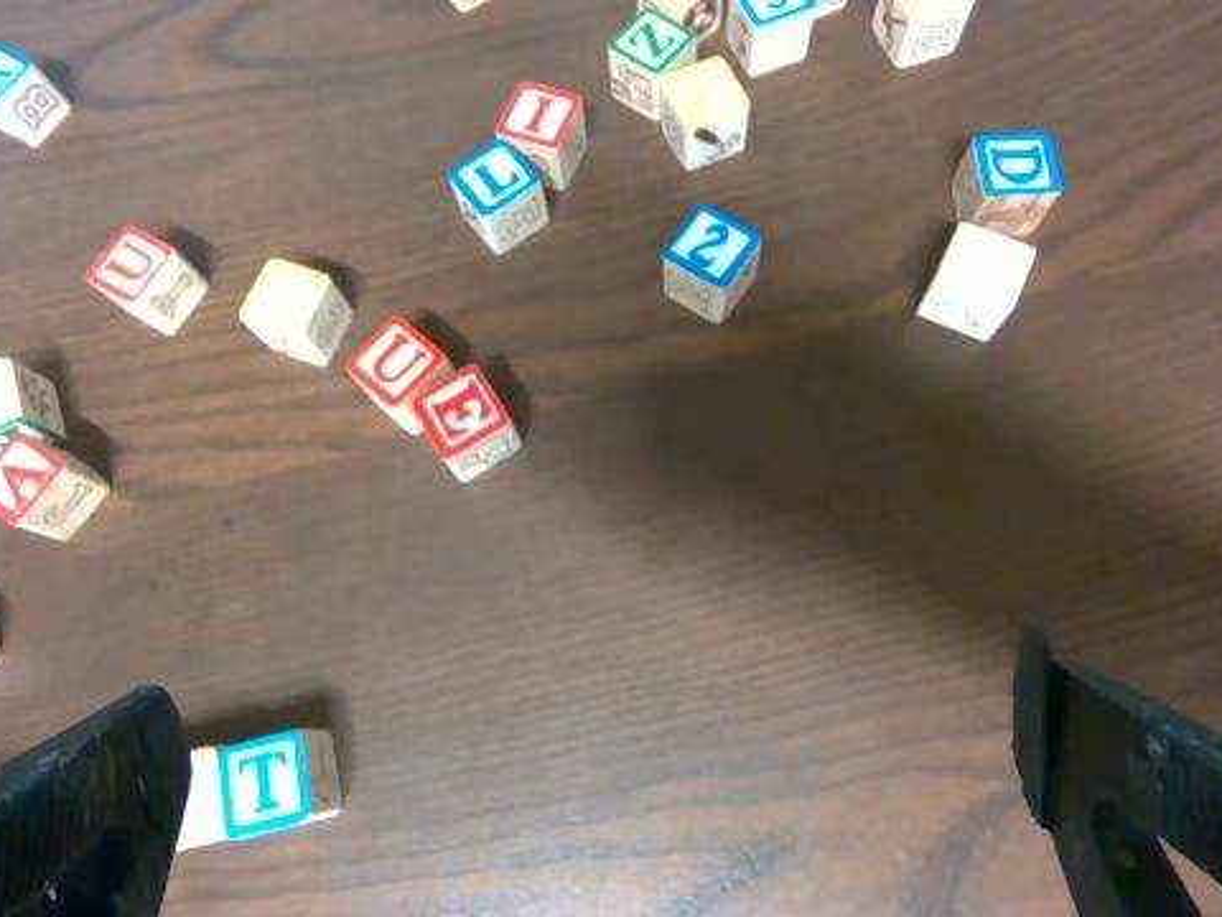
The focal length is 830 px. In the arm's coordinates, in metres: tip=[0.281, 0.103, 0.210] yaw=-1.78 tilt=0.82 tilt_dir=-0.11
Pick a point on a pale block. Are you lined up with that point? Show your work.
Pale block: at (983, 271)
Going straight down, the gripper lands at: (652, 778)
Gap right in the picture ≈ 0.134 m
Gap up in the picture ≈ 0.182 m
Picture right, in the arm's axes = (cos(yaw), sin(yaw)) = (cos(-1.78), sin(-1.78)) = (-0.208, -0.978)
Picture up, in the arm's axes = (-sin(yaw), cos(yaw)) = (0.978, -0.208)
Move = gap right × picture right + gap up × picture up = 0.134 × (-0.208, -0.978) + 0.182 × (0.978, -0.208) = (0.150, -0.169) m
Target = tip + move = (0.281, 0.103) + (0.150, -0.169) = (0.431, -0.066) m
Length of the move = √(0.150² + (-0.169)²) = 0.226 m
Lined up (within 0.02 m)? 0.226 ≥ 0.02, so no
